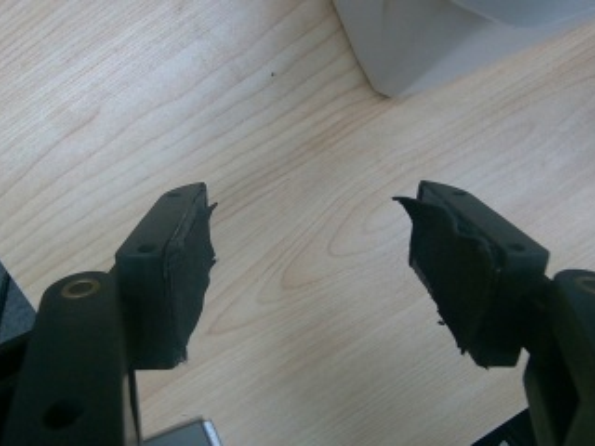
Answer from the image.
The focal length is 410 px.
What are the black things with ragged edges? Gripper fingers with worn pads
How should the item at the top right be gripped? Gently, by its edge or rim
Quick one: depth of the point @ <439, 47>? 14.5 centimeters
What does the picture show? Two black gripper fingers with worn, ragged pads are open above a light wood-grain surface, with part of a pale grey object at the top right.
